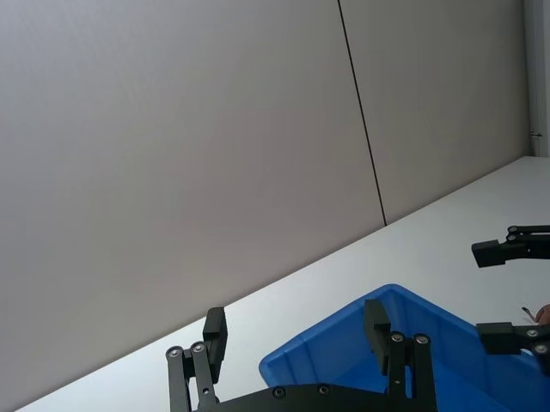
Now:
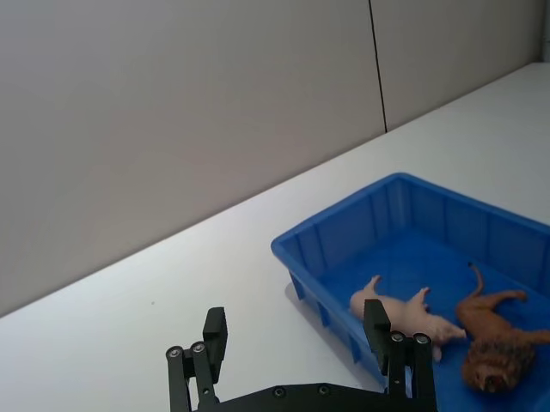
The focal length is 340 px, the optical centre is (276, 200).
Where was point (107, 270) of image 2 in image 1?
[96, 374]
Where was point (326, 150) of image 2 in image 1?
[326, 244]
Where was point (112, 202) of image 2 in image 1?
[108, 301]
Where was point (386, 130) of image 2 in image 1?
[385, 223]
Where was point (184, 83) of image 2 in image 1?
[185, 186]
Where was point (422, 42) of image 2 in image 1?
[415, 141]
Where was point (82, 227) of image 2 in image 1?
[76, 326]
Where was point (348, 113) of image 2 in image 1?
[346, 208]
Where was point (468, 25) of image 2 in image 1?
[458, 124]
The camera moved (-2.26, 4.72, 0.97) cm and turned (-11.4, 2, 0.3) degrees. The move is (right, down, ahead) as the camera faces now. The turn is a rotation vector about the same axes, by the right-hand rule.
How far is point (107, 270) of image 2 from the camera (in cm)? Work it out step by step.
In image 1: (96, 374)
Lens distortion: small
With the camera's turn undone = (96, 374) rotated by (11.4, -2, -0.3) degrees = (96, 299)
Shift in y = 299 - 270 = 29 px
Pixels from centre = 299 - 200 = 99 px
Depth = (focal length · move down - pixels from centre · move ahead) / shift = (340 · 4.72 - 99 · 0.97) / 29 = (1604.8 - 96.03) / 29 = 1508.77 / 29 = 52.0 cm
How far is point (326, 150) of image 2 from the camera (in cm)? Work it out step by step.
In image 1: (326, 244)
Lens distortion: small
With the camera's turn undone = (326, 244) rotated by (11.4, -2, -0.3) degrees = (314, 176)
Shift in y = 176 - 150 = 26 px
Pixels from centre = 176 - 200 = -24 px
Depth = (focal length · move down - pixels from centre · move ahead) / shift = (340 · 4.72 - (-24) · 0.97) / 26 = (1604.8 - (-23.28)) / 26 = 1628.08 / 26 = 62.6 cm
